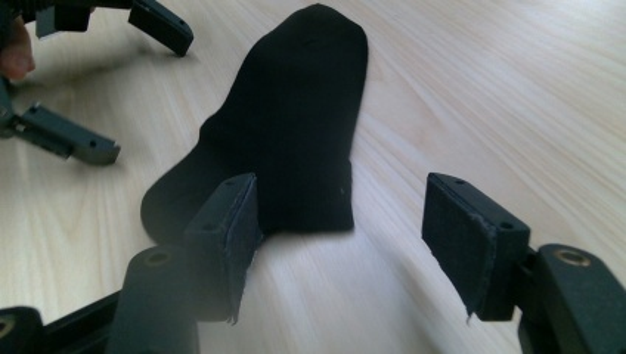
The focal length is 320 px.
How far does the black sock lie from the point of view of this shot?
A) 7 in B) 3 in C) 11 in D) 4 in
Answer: A)
